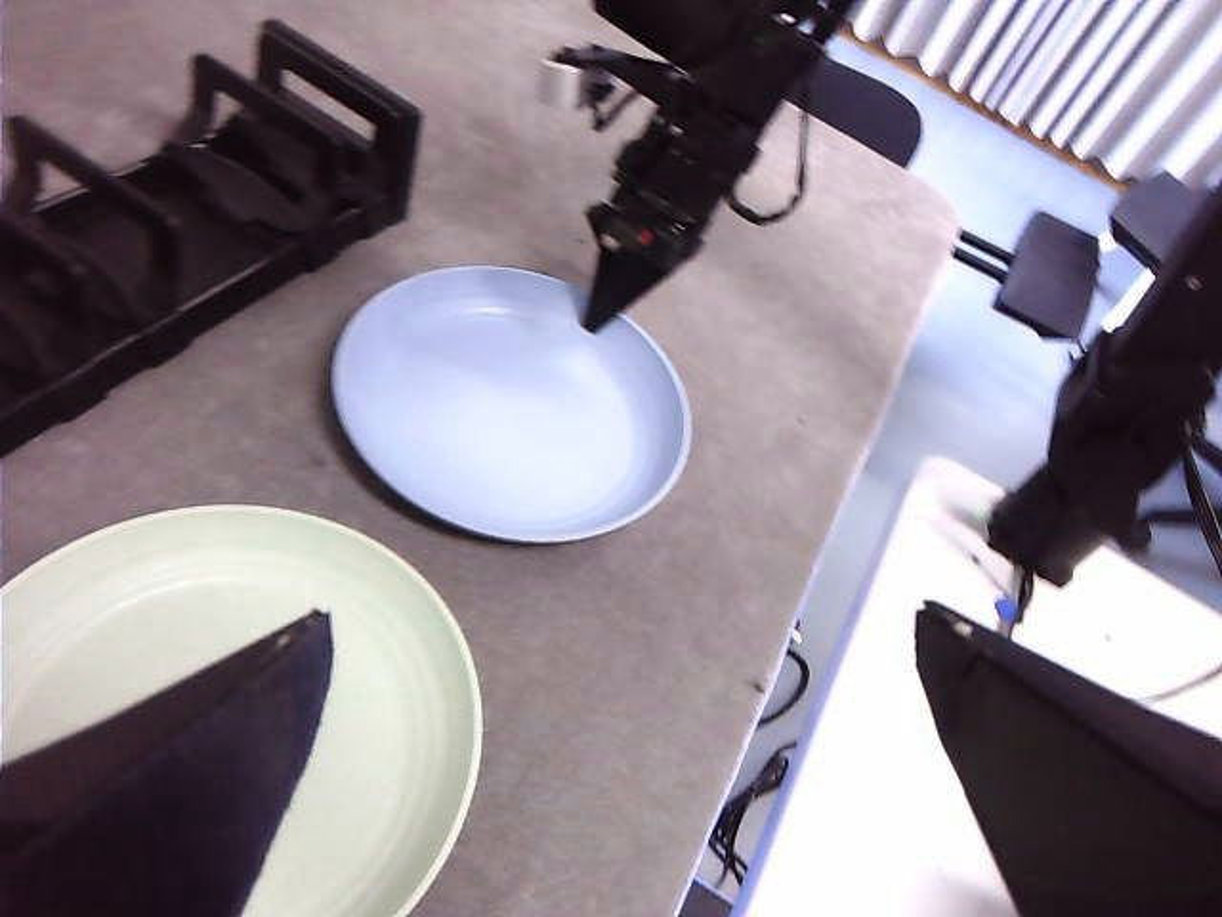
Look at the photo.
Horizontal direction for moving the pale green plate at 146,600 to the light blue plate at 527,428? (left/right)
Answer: Right.
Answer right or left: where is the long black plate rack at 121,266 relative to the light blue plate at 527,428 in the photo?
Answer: Left.
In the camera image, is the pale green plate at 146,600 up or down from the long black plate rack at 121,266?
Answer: Down.
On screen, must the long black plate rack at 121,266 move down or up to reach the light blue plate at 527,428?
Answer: Down.
